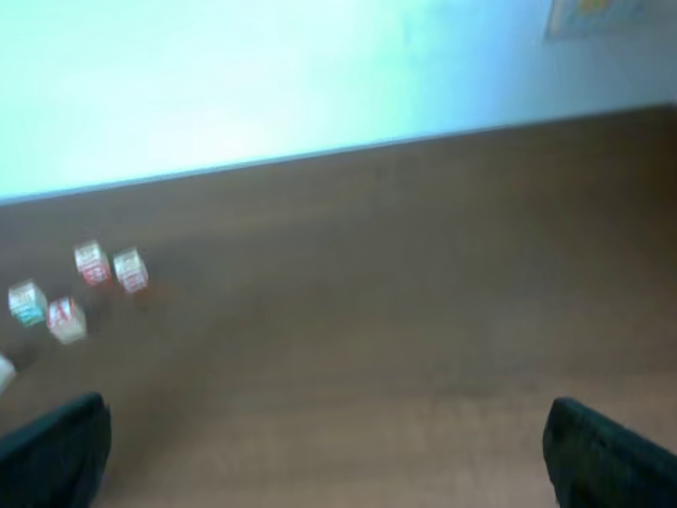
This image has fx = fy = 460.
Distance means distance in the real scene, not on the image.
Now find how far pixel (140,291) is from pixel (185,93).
27.7 cm.
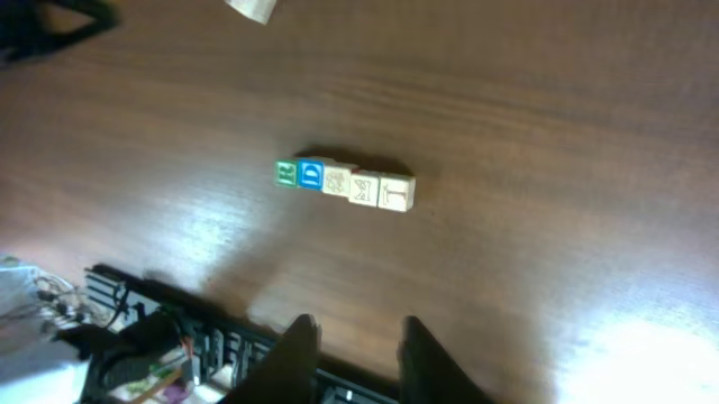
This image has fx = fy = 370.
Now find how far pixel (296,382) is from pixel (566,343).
36.9 cm.
